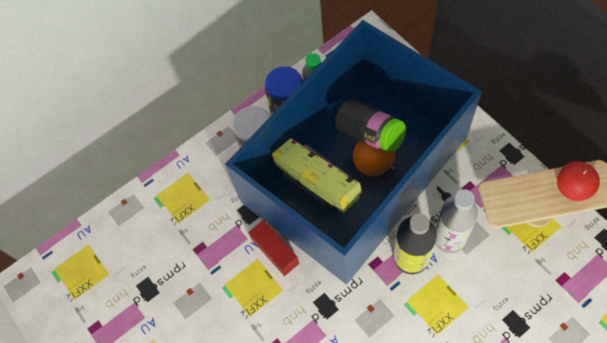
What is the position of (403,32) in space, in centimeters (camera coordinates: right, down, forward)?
(36.7, -51.2, 237.7)

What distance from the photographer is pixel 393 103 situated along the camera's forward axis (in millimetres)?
1314

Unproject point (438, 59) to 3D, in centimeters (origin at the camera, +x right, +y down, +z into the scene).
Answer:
(37.7, -31.3, 180.7)

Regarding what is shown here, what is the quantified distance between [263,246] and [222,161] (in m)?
0.22

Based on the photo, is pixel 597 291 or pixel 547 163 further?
pixel 547 163

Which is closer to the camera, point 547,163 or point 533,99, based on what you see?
point 533,99

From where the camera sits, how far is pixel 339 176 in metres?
1.10

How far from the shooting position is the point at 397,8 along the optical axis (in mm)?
2425

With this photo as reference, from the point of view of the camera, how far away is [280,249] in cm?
115.7

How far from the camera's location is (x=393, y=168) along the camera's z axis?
1207mm

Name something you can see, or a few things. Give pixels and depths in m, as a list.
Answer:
- jar (370, 125): 1.135 m
- block (273, 248): 1.159 m

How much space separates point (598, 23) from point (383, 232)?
1.888ft

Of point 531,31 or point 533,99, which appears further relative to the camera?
point 533,99

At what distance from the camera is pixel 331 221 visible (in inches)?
47.86

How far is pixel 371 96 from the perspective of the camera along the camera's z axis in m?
1.32

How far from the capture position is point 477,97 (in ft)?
3.67

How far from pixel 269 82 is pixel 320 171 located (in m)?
0.23

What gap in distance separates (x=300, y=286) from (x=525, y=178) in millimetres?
441
